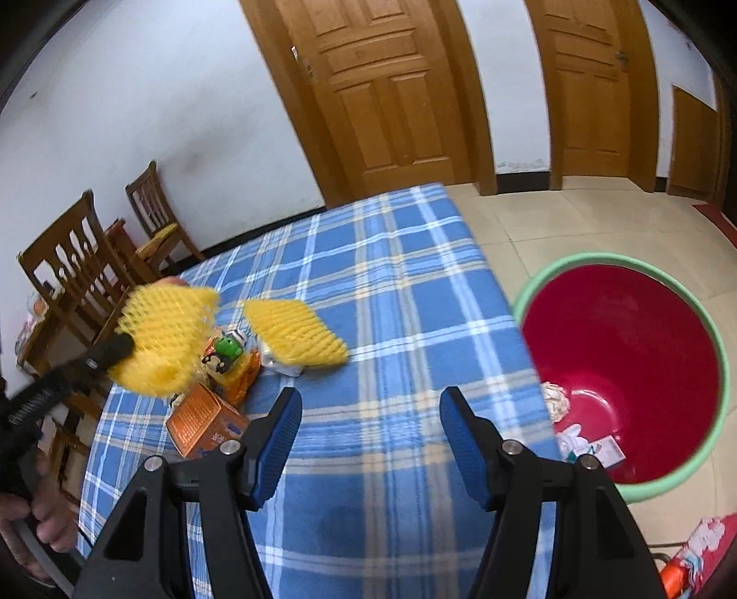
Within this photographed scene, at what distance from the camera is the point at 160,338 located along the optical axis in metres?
0.140

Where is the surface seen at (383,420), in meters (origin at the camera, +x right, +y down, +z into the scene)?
(0.009, 0.064, 0.173)

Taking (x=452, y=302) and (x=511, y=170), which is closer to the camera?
(x=452, y=302)

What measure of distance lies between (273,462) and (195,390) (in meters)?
0.139

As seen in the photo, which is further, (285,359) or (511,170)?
(511,170)

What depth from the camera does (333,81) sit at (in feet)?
3.745

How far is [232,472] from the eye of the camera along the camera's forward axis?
66 mm

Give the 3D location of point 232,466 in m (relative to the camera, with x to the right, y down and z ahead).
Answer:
(-0.040, 0.042, 0.067)

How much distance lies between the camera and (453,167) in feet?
4.860

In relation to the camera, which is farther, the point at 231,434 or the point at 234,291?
the point at 234,291

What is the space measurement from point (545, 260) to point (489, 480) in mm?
1162

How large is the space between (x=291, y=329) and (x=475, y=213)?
1.370 m

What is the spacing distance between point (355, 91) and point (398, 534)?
1.750 metres

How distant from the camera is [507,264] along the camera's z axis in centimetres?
101.4

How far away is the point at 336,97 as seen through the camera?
1.221m

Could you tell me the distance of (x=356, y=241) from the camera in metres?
0.322

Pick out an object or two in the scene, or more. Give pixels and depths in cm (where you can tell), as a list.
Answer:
- small carton (608, 449)
- tabletop (392, 286): 25.1 cm

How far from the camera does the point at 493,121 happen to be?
106.0 centimetres
